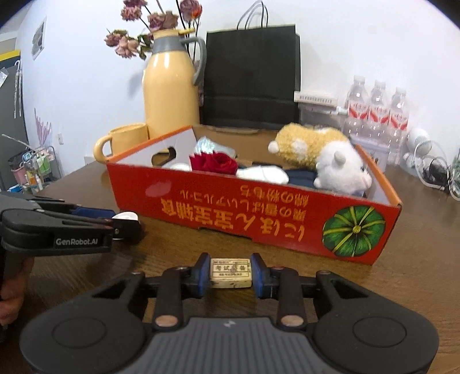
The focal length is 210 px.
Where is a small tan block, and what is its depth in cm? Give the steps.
Position in the image: (227, 273)
Edges: (230, 258), (230, 288)
Apparent size = 288 - 258 = 30 px
True size: about 1.9 cm
Depth = focal length * true size / apparent size = 210 * 1.9 / 30 = 13.3 cm
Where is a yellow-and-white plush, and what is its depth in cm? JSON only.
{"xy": [326, 151], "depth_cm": 21.6}
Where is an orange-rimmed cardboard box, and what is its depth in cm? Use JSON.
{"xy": [299, 218], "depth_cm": 17.9}
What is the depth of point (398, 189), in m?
0.337
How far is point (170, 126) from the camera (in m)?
0.455
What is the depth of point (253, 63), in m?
0.441
